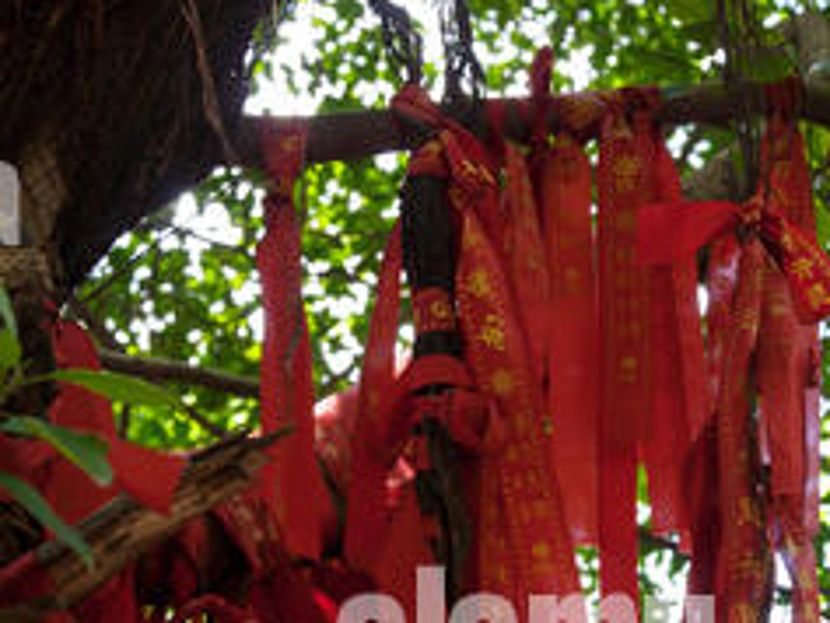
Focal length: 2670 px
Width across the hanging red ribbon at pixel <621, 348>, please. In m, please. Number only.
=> 0.05
